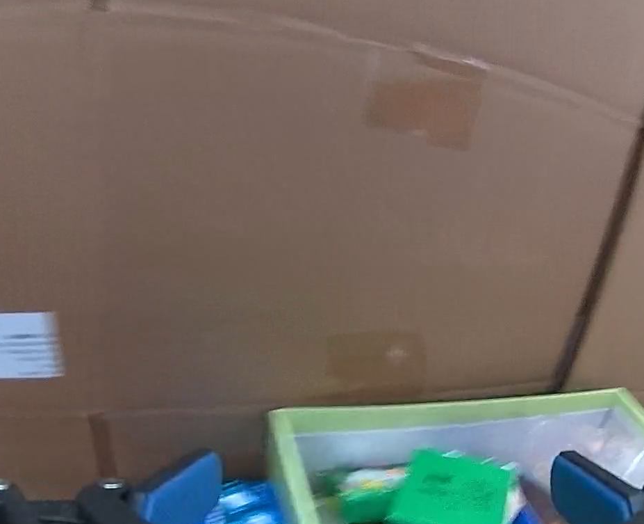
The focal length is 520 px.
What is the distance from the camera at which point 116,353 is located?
26.4 centimetres

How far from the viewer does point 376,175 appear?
267 millimetres

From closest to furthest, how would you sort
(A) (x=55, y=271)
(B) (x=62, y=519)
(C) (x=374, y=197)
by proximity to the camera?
1. (B) (x=62, y=519)
2. (A) (x=55, y=271)
3. (C) (x=374, y=197)

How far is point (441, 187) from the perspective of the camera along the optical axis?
28.0cm

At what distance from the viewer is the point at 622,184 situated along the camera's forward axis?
0.313 meters

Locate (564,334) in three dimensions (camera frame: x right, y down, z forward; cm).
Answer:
(17.9, 5.1, 35.1)

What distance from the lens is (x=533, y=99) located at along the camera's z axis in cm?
27.2

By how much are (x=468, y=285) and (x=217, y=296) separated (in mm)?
151

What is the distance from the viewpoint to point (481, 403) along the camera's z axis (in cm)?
33.1

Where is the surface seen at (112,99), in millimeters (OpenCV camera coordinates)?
(-98, -76, 218)

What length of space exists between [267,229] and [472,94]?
0.131m

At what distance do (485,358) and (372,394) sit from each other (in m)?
0.084

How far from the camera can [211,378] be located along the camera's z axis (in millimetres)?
286

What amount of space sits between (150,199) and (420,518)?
0.217m

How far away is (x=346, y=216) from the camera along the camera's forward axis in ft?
0.892

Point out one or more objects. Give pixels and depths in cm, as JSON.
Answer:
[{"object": "light green tray", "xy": [451, 409], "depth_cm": 32.7}, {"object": "green box", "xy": [449, 506], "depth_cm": 26.0}, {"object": "big cardboard box", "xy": [312, 154], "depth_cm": 25.4}]

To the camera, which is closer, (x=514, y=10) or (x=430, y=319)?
(x=514, y=10)
